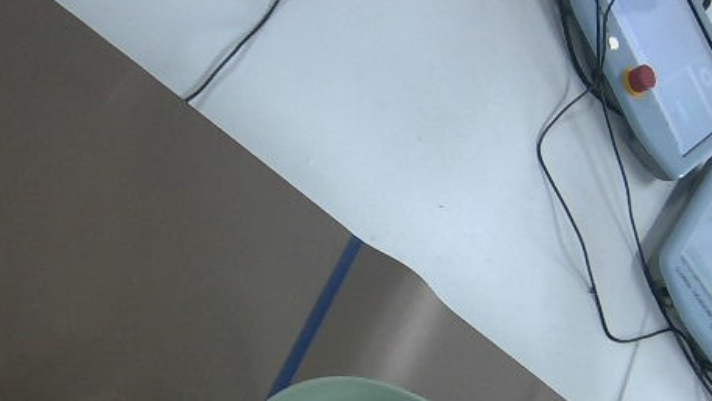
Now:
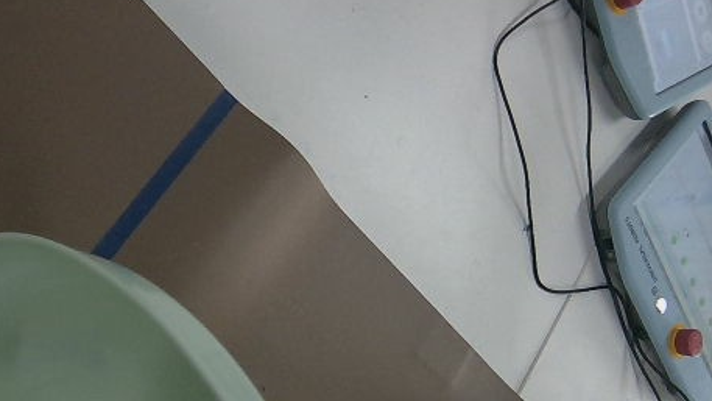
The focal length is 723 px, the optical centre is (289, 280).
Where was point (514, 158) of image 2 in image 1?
[570, 233]
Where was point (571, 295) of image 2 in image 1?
[639, 342]
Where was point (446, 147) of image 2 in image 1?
[512, 234]
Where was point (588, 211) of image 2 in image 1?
[640, 266]
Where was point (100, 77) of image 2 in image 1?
[265, 243]
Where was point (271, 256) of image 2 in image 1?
[405, 357]
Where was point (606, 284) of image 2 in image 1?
[669, 327]
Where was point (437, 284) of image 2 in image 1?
[524, 352]
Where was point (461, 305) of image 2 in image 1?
[548, 366]
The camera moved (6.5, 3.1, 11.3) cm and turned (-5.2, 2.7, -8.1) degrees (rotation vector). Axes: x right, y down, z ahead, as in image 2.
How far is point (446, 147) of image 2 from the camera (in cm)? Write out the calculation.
Match in image 1: (512, 234)
Lens distortion: small
Corrected for the turn = (512, 234) rotated by (5.2, -2.7, 8.1) degrees = (486, 198)
Parallax in y = 198 − 147 = 51 px
Pixels from centre = 198 − 280 = -82 px
Depth = (focal length × move down − pixels from centre × move ahead) ÷ parallax = (723 × 3.1 − (-82) × 11.3) ÷ 51 = (2241.3 − (-926.6)) ÷ 51 = 3167.9 ÷ 51 = 62.1 cm
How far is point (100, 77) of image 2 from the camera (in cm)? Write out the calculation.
Match in image 1: (265, 243)
Lens distortion: small
Corrected for the turn = (265, 243) rotated by (5.2, -2.7, 8.1) degrees = (241, 171)
Parallax in x = 241 − 100 = 141 px
Pixels from centre = 241 − 289 = -48 px
Depth = (focal length × move right − pixels from centre × move ahead) ÷ parallax = (723 × 6.5 − (-48) × 11.3) ÷ 141 = (4699.5 − (-542.4)) ÷ 141 = 5241.9 ÷ 141 = 37.2 cm
